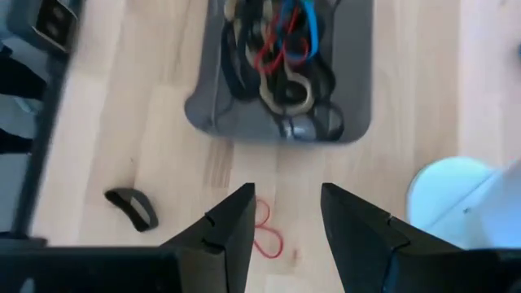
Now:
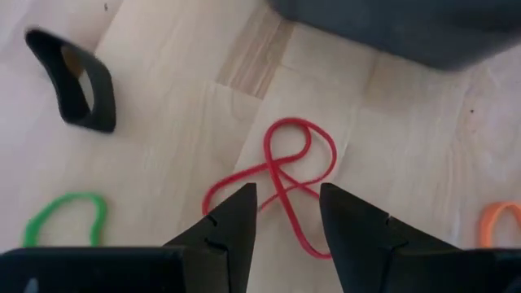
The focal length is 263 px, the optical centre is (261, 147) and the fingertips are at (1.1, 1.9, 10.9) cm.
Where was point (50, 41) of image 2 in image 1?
[116, 194]
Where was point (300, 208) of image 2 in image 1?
[258, 236]
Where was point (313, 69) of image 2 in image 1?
[248, 166]
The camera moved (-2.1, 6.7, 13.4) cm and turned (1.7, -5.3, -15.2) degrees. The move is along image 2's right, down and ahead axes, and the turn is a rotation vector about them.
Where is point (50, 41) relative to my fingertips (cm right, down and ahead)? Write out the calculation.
Same point in image 1: (116, 194)
Lens distortion: small
Corrected for the turn = (116, 194) rotated by (-1.7, 5.3, 15.2) degrees = (138, 165)
Parallax in y = 165 - 41 = 124 px
Pixels from centre = 165 - 147 = 18 px
Depth = (focal length * move down - pixels from centre * move ahead) / parallax = (263 * 6.7 - 18 * 13.4) / 124 = (1762.1 - 241.2) / 124 = 1520.9 / 124 = 12.3 cm
Right of the camera ≈ -10.0 cm
Down from the camera ≈ -5.1 cm
From the fingertips = (right, down, depth) - fingertips = (-10.0, -5.1, 12.3) - (1.1, 1.9, 10.9) = (-11.1, -7.0, 1.4) cm
Would the fingertips close on that exact spot? no
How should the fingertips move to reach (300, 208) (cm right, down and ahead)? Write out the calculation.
Same point in image 1: (258, 236)
Lens distortion: small
Corrected for the turn = (258, 236) rotated by (-1.7, 5.3, 15.2) degrees = (258, 244)
Parallax in x = 258 - 300 = -42 px
Pixels from centre = 258 - 261 = -3 px
Depth = (focal length * move right - pixels from centre * move ahead) / parallax = (263 * (-2.1) - (-3) * 13.4) / (-42) = (-552.3 - (-40.2)) / (-42) = -512.1 / (-42) = 12.2 cm
Right of the camera = (x - centre x) * depth / focal length = (300 - 261) * 12.2 / 263 = 1.8 cm
Down from the camera = (y - centre y) * depth / focal length = (208 - 147) * 12.2 / 263 = 2.8 cm
From the fingertips = (right, down, depth) - fingertips = (1.8, 2.8, 12.2) - (1.1, 1.9, 10.9) = (0.7, 0.9, 1.3) cm
Would the fingertips close on that exact spot? maybe
